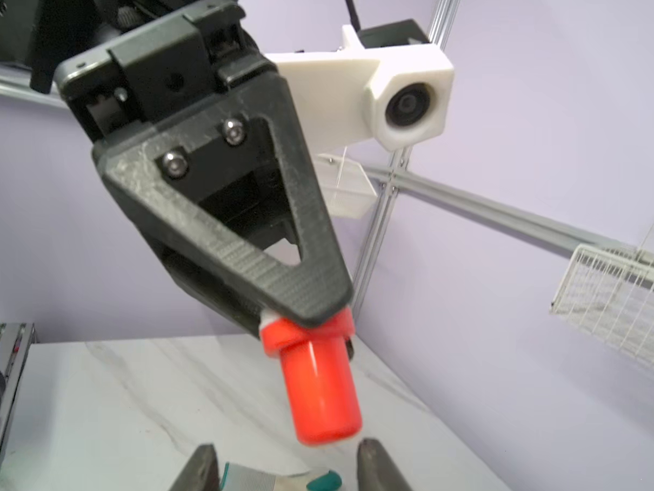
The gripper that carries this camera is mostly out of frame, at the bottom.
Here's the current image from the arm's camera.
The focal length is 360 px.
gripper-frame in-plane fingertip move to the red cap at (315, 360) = right 0.3 in, up 1.0 in
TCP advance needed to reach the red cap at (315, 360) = 0.3 in
